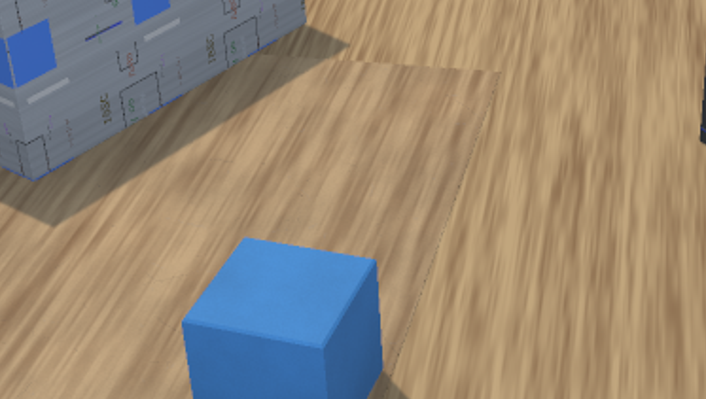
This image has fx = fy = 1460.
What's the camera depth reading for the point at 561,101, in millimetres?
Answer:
647
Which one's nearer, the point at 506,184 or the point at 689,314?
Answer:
point at 689,314
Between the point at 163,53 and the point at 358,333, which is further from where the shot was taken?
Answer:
point at 163,53
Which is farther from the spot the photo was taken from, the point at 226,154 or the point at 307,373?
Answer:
point at 226,154
